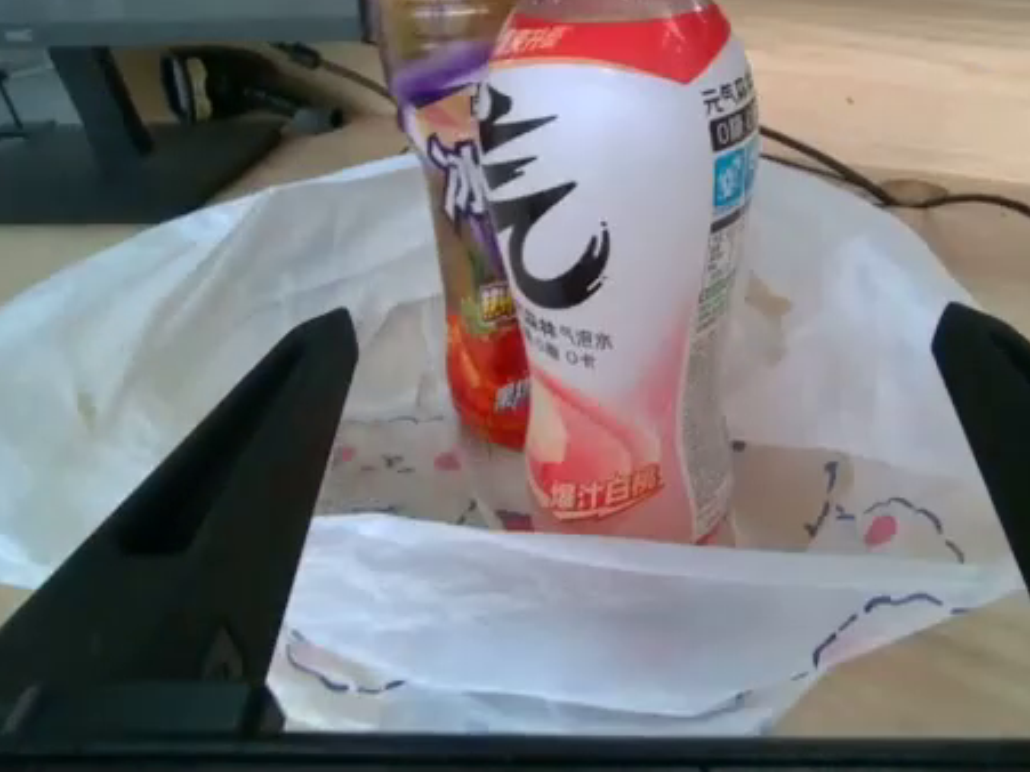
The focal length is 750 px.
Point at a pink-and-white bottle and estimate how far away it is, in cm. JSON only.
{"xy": [622, 247], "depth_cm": 15.7}
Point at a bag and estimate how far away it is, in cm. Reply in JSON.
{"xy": [145, 407], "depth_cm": 27.2}
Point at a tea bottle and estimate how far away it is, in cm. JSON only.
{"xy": [448, 202], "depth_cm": 24.4}
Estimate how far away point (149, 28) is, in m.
0.494
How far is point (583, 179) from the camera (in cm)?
14.9
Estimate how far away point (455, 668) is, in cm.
19.9
